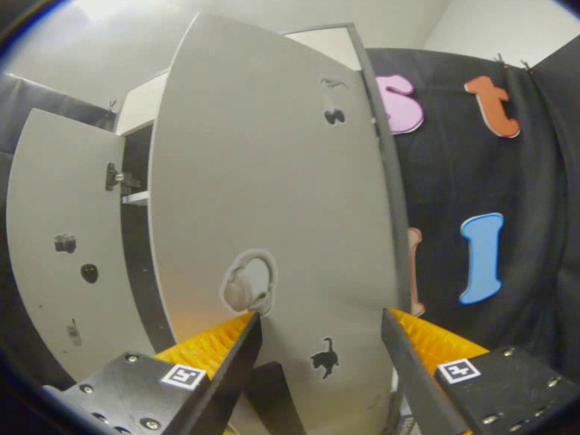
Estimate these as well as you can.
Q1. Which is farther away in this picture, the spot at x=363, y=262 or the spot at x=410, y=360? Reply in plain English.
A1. The farther one is the spot at x=363, y=262.

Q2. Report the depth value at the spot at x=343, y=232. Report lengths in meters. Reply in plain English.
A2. Depth: 0.221 m.

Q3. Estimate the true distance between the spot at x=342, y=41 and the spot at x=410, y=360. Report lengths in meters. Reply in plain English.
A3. I'd say 0.476 m.

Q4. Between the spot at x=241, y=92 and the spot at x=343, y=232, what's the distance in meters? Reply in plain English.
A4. That's roughly 0.165 m.

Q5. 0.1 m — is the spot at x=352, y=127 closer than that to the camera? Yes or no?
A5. No

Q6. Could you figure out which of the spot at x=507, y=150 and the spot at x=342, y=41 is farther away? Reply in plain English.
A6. The spot at x=507, y=150, by depth.

